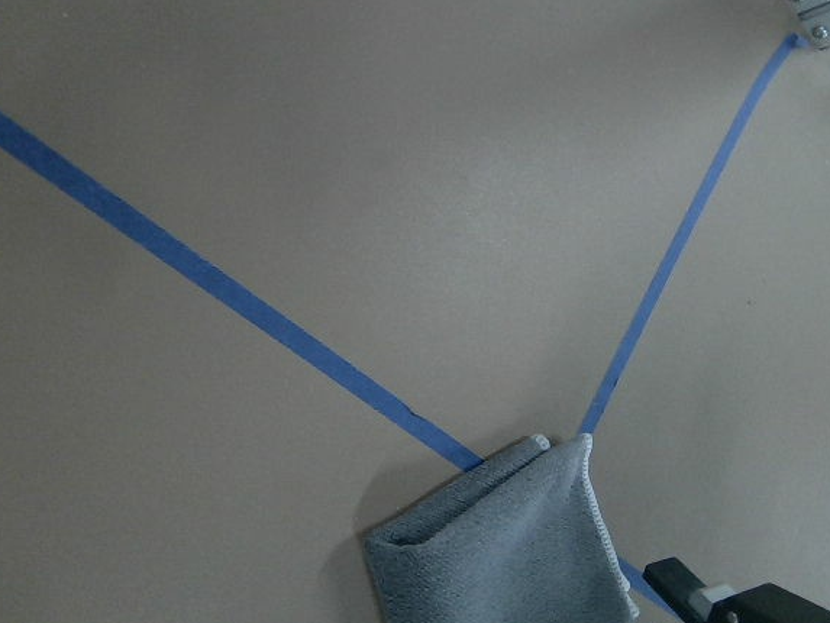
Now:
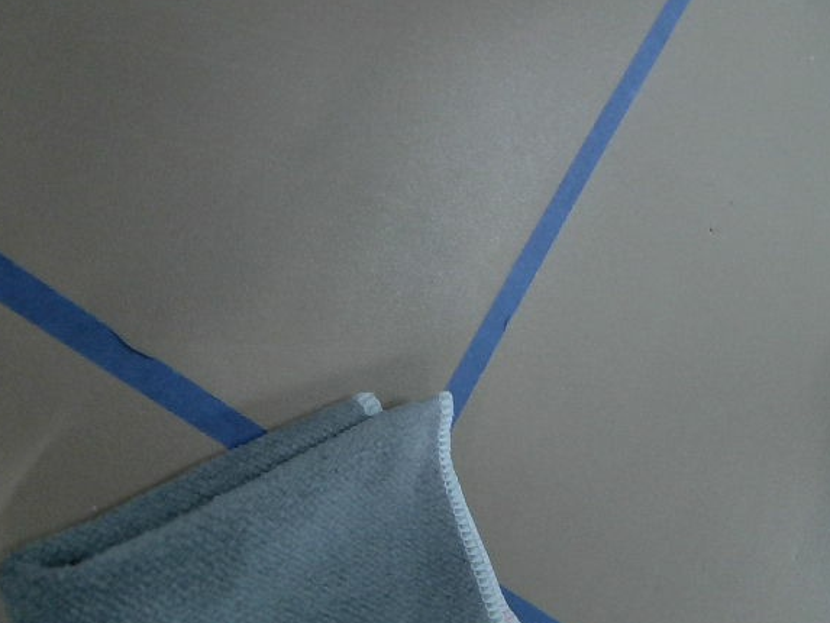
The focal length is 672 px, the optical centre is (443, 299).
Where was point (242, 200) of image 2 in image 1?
[468, 318]
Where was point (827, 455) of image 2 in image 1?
[825, 458]
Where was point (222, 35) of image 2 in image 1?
[456, 214]
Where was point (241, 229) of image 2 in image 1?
[468, 336]
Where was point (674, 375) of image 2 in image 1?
[721, 408]
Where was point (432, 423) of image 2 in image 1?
[577, 452]
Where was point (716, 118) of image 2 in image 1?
[755, 220]
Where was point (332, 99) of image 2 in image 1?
[516, 245]
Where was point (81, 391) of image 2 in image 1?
[390, 441]
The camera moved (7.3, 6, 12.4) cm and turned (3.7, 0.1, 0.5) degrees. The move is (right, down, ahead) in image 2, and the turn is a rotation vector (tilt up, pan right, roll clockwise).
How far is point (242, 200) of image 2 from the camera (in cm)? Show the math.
In image 1: (468, 318)
Lens distortion: small
Corrected for the turn = (468, 318) rotated by (-3.7, -0.1, -0.5) degrees = (467, 361)
Parallax in x = 467 - 242 = 225 px
Pixels from centre = 467 - 443 = 24 px
Depth = (focal length * move right - pixels from centre * move ahead) / parallax = (672 * 7.3 - 24 * 12.4) / 225 = (4905.6 - 297.6) / 225 = 4608 / 225 = 20.5 cm
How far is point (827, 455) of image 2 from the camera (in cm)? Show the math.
In image 1: (825, 458)
Lens distortion: small
Corrected for the turn = (825, 458) rotated by (-3.7, -0.1, -0.5) degrees = (832, 501)
Parallax in y = 501 - 455 = 46 px
Pixels from centre = 501 - 299 = 202 px
Depth = (focal length * move down - pixels from centre * move ahead) / parallax = (672 * 6 - 202 * 12.4) / 46 = (4032 - 2504.8) / 46 = 1527.2 / 46 = 33.2 cm
